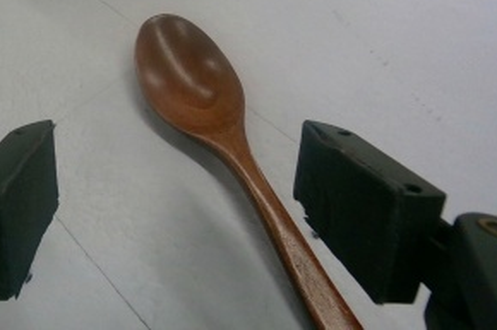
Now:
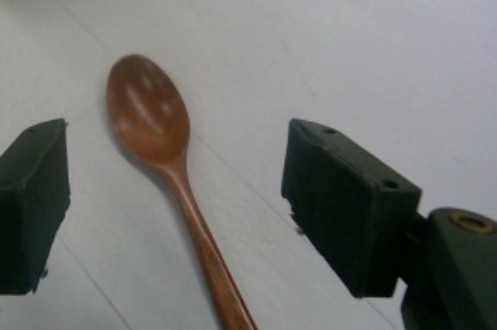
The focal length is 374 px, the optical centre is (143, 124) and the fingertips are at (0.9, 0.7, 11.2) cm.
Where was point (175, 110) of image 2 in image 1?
[224, 77]
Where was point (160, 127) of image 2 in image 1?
[207, 91]
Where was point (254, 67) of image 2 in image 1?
[307, 37]
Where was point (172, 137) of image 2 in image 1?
[221, 106]
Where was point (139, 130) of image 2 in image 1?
[179, 99]
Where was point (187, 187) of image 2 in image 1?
[251, 163]
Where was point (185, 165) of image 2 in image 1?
[245, 135]
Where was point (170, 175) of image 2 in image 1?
[224, 150]
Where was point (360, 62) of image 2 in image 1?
[431, 30]
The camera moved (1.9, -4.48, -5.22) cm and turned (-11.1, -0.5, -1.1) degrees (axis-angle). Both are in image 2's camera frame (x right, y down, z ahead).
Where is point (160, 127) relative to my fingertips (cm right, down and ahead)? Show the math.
In image 1: (207, 91)
Lens distortion: small
Corrected for the turn = (207, 91) rotated by (11.1, 0.5, 1.1) degrees = (214, 17)
Disparity in y = 17 - 127 = -110 px
Pixels from centre = 17 - 124 = -107 px
Depth = (focal length * move down - pixels from centre * move ahead) / disparity = (374 * (-4.48) - (-107) * (-5.22)) / (-110) = (-1675.52 - 558.54) / (-110) = -2234.06 / (-110) = 20.3 cm
Right of the camera = (x - centre x) * depth / focal length = (160 - 143) * 20.3 / 374 = 0.9 cm
Down from the camera = (y - centre y) * depth / focal length = (127 - 124) * 20.3 / 374 = 0.2 cm
From the fingertips = (right, down, depth) - fingertips = (0.9, 0.2, 20.3) - (0.9, 0.7, 11.2) = (0.0, -0.5, 9.1) cm
Between the fingers? no
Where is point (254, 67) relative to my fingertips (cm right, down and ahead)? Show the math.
In image 1: (307, 37)
Lens distortion: small
Corrected for the turn = (307, 37) rotated by (11.1, 0.5, 1.1) degrees = (325, -41)
Disparity in y = -41 - 67 = -108 px
Pixels from centre = -41 - 124 = -165 px
Depth = (focal length * move down - pixels from centre * move ahead) / disparity = (374 * (-4.48) - (-165) * (-5.22)) / (-108) = (-1675.52 - 861.3) / (-108) = -2536.82 / (-108) = 23.5 cm
Right of the camera = (x - centre x) * depth / focal length = (254 - 143) * 23.5 / 374 = 7.0 cm
Down from the camera = (y - centre y) * depth / focal length = (67 - 124) * 23.5 / 374 = -3.6 cm
From the fingertips = (right, down, depth) - fingertips = (7.0, -3.6, 23.5) - (0.9, 0.7, 11.2) = (6.1, -4.3, 12.3) cm
Between the fingers? no
